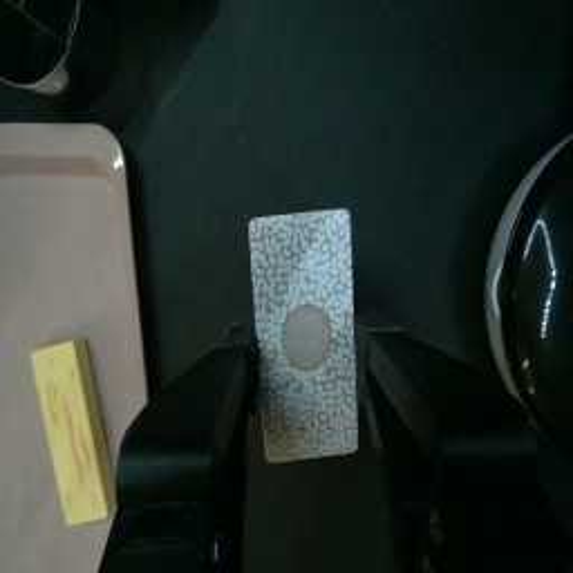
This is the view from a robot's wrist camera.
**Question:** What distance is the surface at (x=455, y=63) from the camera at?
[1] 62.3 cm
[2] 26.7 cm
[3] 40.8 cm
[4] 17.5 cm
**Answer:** 4

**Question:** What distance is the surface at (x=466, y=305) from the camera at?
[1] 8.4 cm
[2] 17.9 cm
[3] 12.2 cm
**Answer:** 2

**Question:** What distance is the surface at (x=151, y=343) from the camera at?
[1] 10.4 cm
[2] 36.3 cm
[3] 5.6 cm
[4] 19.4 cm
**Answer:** 4

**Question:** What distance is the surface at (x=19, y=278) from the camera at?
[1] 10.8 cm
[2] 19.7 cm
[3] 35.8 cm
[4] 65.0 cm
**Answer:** 2

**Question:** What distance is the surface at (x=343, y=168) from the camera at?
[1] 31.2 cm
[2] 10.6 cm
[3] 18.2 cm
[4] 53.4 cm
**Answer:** 3

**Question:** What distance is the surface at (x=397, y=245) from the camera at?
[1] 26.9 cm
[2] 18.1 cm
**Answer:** 2

